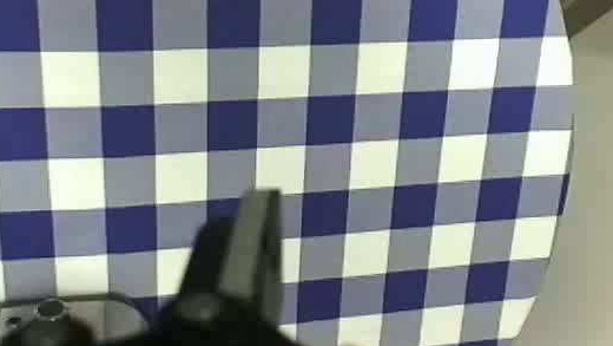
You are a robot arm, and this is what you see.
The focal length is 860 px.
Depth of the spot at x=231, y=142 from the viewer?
That's 69.8 centimetres.

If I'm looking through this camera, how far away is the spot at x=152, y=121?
Somewhere near 67.8 centimetres.

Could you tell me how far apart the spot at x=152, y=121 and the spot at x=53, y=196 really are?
approx 9.8 centimetres

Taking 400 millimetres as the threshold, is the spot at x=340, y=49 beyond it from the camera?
yes

